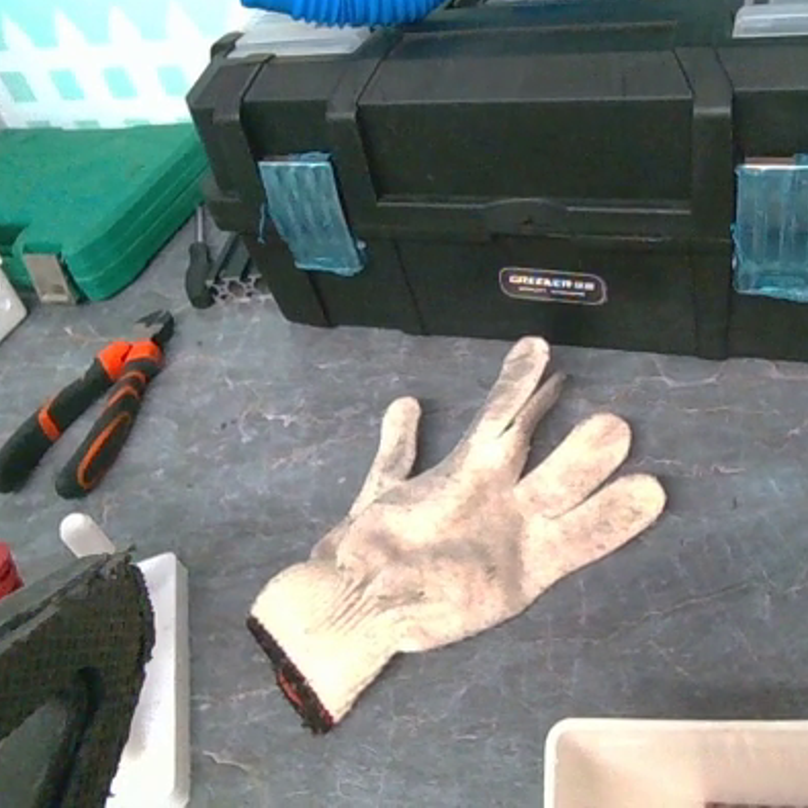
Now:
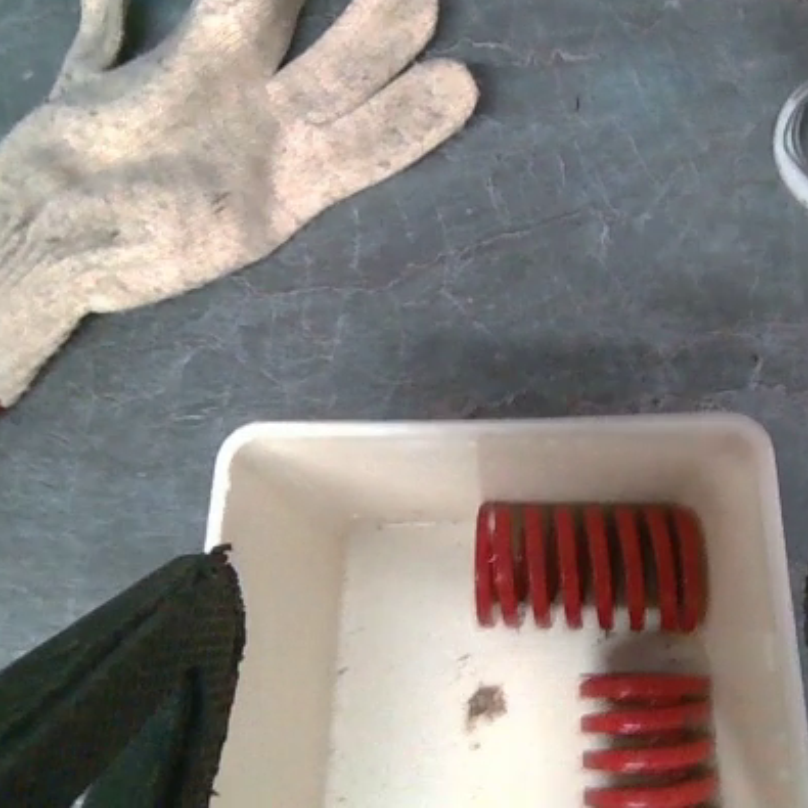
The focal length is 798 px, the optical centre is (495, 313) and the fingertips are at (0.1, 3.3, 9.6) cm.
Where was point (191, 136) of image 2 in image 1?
[467, 525]
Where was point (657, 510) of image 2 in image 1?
out of view
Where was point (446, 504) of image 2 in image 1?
[681, 804]
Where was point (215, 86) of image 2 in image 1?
[484, 491]
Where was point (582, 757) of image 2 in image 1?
out of view
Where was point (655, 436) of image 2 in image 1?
out of view
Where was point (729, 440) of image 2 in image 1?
out of view
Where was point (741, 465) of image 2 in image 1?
out of view
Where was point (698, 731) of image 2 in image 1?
out of view
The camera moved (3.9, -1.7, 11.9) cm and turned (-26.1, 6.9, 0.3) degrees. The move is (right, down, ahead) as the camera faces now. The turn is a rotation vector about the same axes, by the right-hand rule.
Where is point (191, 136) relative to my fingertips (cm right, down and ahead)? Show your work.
Same point in image 1: (467, 525)
Lens distortion: small
With the camera's turn undone = (467, 525) rotated by (26.1, -6.9, -0.3) degrees = (370, 155)
Disparity in x = 370 - 191 = 179 px
Pixels from centre = 370 - 495 = -125 px
Depth = (focal length * move right - pixels from centre * move ahead) / disparity = (798 * 3.9 - (-125) * 11.9) / 179 = (3112.2 - (-1487.5)) / 179 = 4599.7 / 179 = 25.7 cm
Right of the camera = (x - centre x) * depth / focal length = (191 - 495) * 25.7 / 798 = -9.8 cm
Down from the camera = (y - centre y) * depth / focal length = (136 - 313) * 25.7 / 798 = -5.7 cm
From the fingertips = (right, down, depth) - fingertips = (-9.8, -5.7, 25.7) - (0.1, 3.3, 9.6) = (-9.9, -9.0, 16.1) cm
Would the fingertips close on that exact spot? no
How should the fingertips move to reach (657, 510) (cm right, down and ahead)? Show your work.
Same point in image 1: out of view, so can't triangulate
Depth by eye ≈ 18.9 cm
Right of the camera = (x - centre x) * depth / focal length = (657 - 495) * 18.9 / 798 = 3.8 cm
Down from the camera = (y - centre y) * depth / focal length = (510 - 313) * 18.9 / 798 = 4.7 cm
From the fingertips = (right, down, depth) - fingertips = (3.8, 4.7, 18.9) - (0.1, 3.3, 9.6) = (3.7, 1.4, 9.3) cm
Would the fingertips close on that exact spot? no
